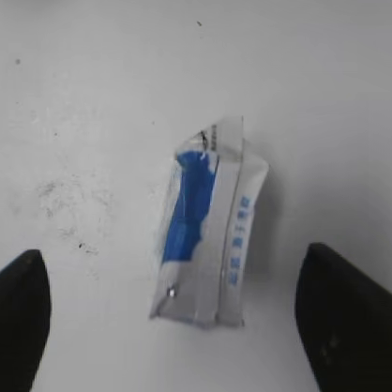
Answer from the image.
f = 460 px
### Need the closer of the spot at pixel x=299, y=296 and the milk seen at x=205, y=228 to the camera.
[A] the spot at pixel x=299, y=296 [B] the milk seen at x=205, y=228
[A]

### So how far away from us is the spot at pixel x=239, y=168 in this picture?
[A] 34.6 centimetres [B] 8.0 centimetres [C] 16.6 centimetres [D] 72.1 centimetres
[C]

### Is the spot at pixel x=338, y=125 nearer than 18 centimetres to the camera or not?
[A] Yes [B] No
[B]

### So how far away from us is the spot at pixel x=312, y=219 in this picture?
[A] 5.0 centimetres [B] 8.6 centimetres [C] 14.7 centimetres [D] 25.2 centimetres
[D]

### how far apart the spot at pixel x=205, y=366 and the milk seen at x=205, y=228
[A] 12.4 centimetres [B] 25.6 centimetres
[A]

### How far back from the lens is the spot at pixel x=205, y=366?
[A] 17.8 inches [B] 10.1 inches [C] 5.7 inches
[B]

